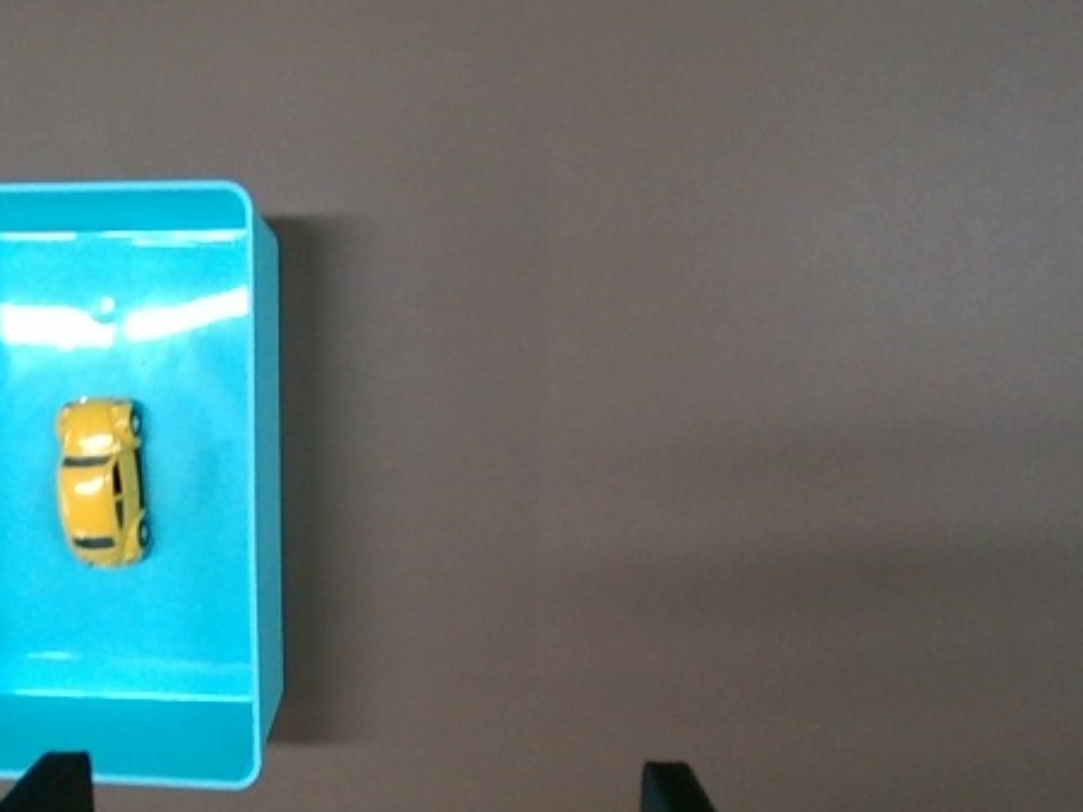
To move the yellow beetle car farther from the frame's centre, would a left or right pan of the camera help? Right
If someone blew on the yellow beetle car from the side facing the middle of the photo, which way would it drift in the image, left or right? Left
